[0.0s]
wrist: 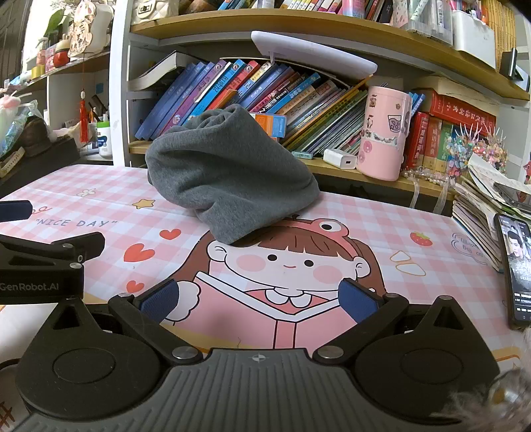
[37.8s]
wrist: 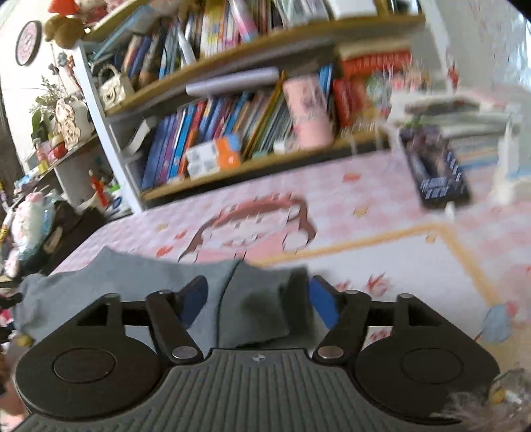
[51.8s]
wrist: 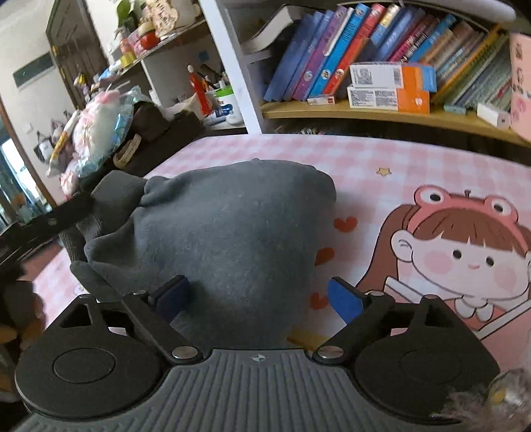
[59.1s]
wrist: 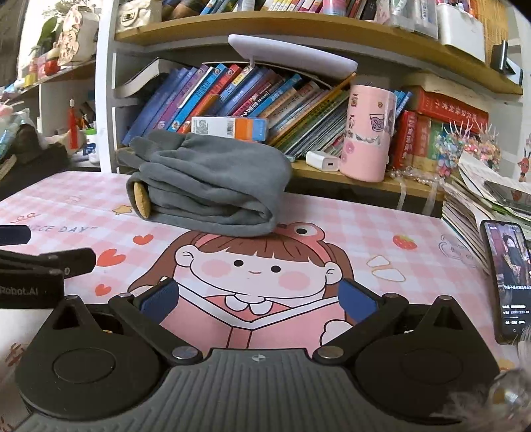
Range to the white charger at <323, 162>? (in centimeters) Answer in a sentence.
From the lens, the white charger at <323, 162> is about 40.4 cm away.
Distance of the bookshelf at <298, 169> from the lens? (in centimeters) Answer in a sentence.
The bookshelf at <298, 169> lies at roughly 42.1 cm from the camera.
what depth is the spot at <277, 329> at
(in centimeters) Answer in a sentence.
In this image, the depth of the spot at <277, 329> is roughly 16.8 cm.
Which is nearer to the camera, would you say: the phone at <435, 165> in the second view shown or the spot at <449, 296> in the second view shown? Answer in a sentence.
Of the phone at <435, 165> in the second view shown and the spot at <449, 296> in the second view shown, the lower depth value goes to the spot at <449, 296> in the second view shown.
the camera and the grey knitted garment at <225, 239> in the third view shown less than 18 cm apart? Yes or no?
yes
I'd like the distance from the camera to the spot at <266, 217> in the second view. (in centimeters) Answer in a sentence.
Relative to the camera, the spot at <266, 217> in the second view sits at a depth of 39.3 cm.
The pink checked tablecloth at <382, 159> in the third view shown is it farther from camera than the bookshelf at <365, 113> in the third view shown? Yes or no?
no
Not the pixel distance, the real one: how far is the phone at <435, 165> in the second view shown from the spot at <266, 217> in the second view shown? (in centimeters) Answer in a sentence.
The real-world distance between the phone at <435, 165> in the second view shown and the spot at <266, 217> in the second view shown is approximately 27.1 cm.
